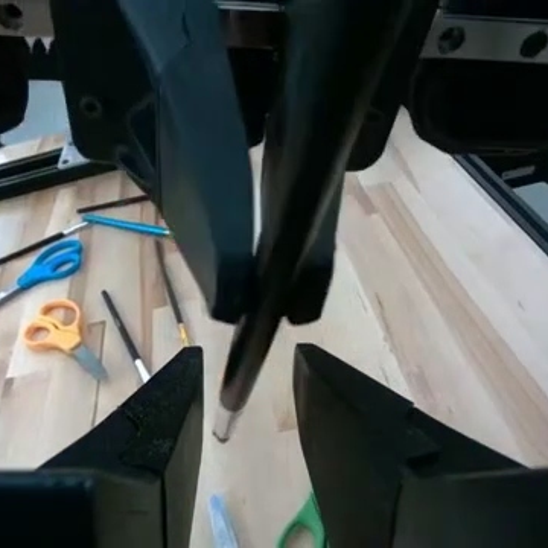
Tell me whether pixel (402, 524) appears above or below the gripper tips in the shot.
Below
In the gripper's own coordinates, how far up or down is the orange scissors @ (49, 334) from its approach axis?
144 millimeters down
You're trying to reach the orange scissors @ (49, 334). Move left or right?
Left
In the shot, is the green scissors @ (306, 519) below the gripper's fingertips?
Yes
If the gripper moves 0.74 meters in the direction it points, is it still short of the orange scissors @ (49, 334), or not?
No
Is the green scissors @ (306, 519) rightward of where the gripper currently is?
Yes
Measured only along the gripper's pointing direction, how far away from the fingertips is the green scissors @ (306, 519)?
Around 117 millimeters
